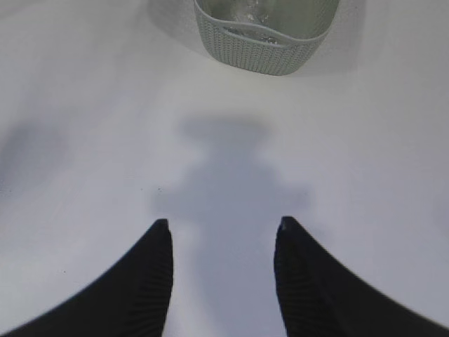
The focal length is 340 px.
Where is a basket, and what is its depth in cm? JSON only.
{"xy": [273, 47], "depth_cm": 35.8}
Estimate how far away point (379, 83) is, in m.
0.433
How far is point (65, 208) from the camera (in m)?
0.364
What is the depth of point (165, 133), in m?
0.398
